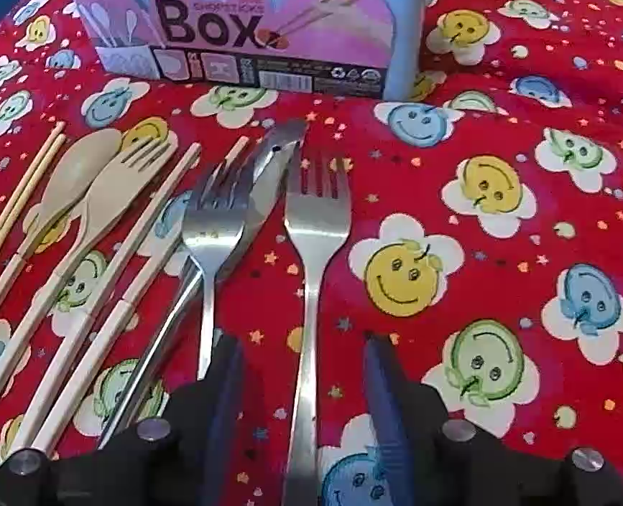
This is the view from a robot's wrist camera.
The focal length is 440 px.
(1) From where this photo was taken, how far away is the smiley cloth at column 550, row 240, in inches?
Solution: about 6.0 in
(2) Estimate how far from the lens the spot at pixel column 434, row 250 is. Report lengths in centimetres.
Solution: about 15.6 cm
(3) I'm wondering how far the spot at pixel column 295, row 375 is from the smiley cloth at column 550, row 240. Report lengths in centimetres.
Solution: about 10.8 cm
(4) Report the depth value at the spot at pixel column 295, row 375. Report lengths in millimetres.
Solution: about 142 mm
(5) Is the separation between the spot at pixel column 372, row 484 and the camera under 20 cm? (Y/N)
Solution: Y
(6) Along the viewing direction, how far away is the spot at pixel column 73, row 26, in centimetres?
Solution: about 27.2 cm
